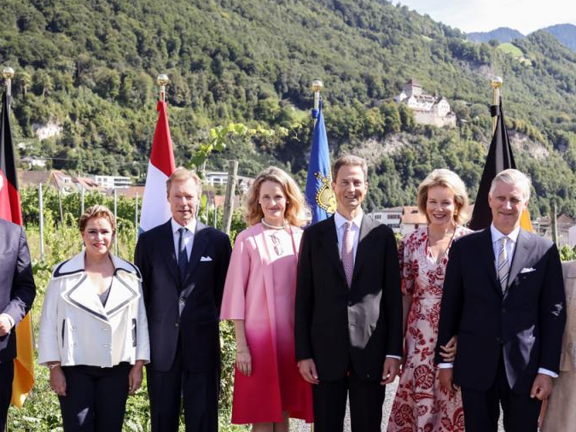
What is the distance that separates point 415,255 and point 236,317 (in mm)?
1040

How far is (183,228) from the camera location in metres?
4.35

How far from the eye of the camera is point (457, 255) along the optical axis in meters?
3.83

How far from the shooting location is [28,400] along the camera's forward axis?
6176mm

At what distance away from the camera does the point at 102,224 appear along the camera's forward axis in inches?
163

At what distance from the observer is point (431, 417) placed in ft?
13.2

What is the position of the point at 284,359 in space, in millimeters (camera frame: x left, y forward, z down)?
(19, 4248, 818)

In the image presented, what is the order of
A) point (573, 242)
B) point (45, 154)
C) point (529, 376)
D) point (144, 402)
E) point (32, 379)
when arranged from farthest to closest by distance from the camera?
point (45, 154) > point (573, 242) > point (144, 402) > point (32, 379) > point (529, 376)

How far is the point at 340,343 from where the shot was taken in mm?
3929

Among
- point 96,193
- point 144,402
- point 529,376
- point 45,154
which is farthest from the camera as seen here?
point 45,154

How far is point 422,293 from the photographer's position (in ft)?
13.2

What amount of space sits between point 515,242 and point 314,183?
2.10 metres

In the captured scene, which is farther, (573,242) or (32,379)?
(573,242)

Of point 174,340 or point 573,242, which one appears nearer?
point 174,340

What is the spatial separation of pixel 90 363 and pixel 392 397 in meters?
4.20

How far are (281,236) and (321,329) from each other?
2.04 feet

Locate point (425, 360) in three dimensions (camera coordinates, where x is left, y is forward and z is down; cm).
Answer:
(-75, 401, 79)

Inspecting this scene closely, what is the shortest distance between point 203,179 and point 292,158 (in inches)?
2788

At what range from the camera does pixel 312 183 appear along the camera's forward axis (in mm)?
5629

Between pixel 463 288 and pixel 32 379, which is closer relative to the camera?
pixel 463 288

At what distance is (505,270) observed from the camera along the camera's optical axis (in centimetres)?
378

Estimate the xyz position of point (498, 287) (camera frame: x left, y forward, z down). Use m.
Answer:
(-1.07, 3.75, 0.36)

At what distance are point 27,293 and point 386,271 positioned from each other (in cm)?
204
